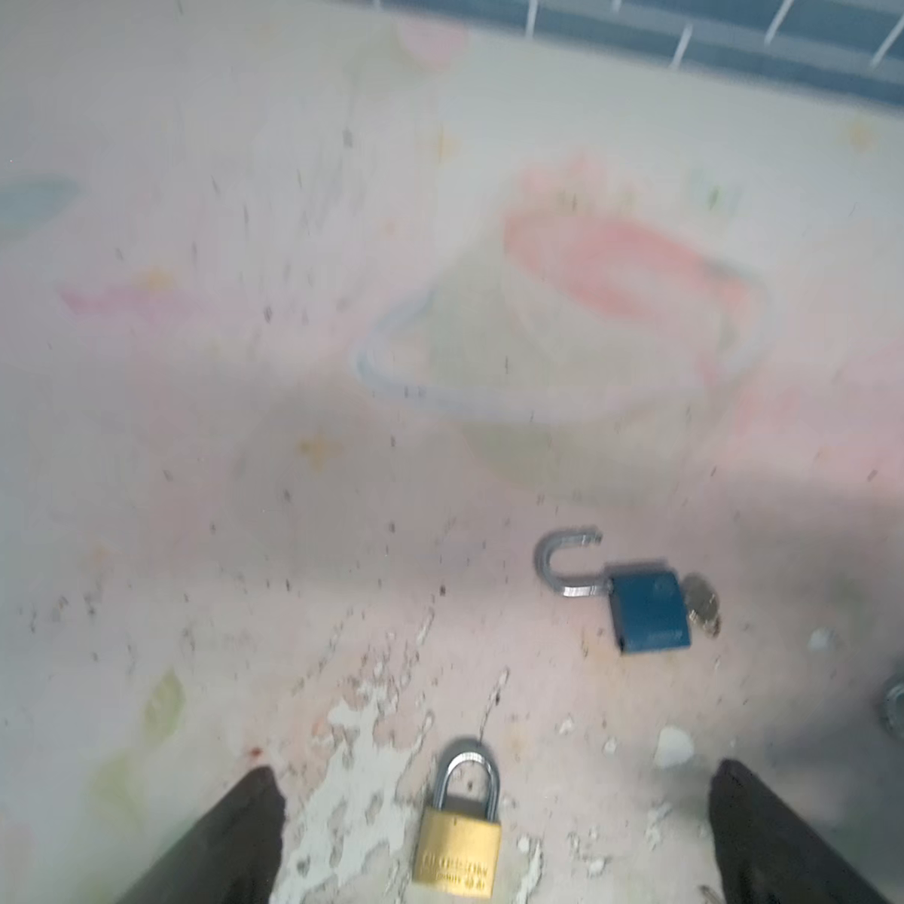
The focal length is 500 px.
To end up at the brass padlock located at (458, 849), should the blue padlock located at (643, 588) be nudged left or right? Left
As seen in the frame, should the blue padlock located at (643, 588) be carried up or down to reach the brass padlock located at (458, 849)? Down
